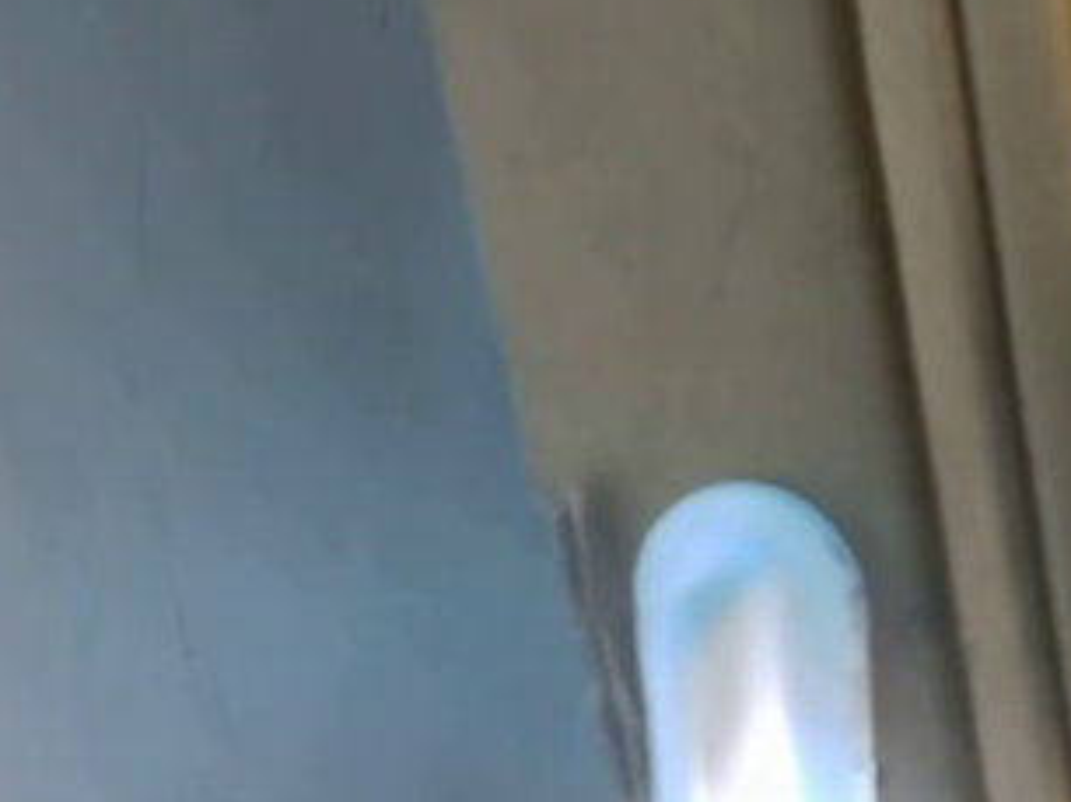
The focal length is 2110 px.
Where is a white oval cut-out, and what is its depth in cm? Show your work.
Position in the image: (747, 583)
Edge pixels: (649, 767), (873, 751)
Span in the image = sqrt((873 - 649)**2 + (767 - 751)**2) = 225 px
Physical span ~ 1.5 cm
Depth = focal length * physical span / span in the image = 2110 * 1.5 / 225 = 14.1 cm
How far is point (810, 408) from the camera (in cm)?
13.1
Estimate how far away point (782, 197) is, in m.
0.127
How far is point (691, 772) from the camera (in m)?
0.137
